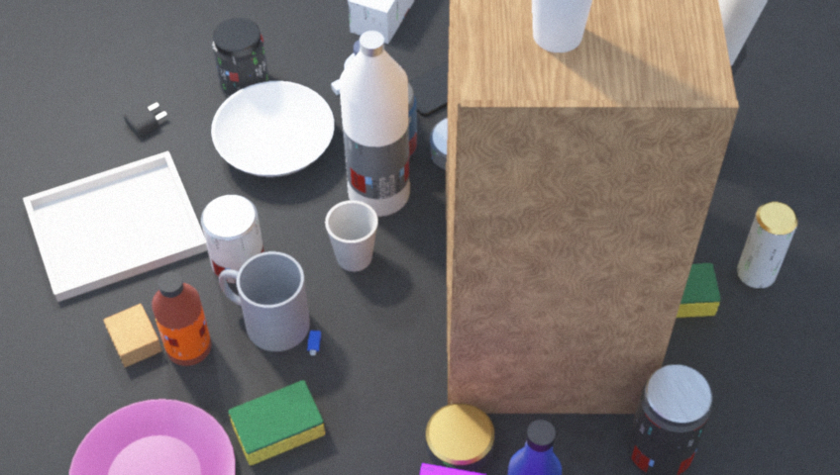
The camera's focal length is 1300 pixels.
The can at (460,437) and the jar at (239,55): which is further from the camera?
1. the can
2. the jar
2
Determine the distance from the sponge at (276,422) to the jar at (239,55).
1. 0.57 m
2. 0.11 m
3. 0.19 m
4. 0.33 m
1
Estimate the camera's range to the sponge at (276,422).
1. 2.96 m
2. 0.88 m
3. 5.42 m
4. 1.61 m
4
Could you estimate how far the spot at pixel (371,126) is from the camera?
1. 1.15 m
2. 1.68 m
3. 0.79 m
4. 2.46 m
2
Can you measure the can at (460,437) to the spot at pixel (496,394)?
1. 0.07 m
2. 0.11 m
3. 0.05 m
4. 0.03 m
1
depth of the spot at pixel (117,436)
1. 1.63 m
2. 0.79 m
1
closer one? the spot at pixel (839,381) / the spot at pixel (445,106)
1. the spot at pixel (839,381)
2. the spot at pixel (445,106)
1
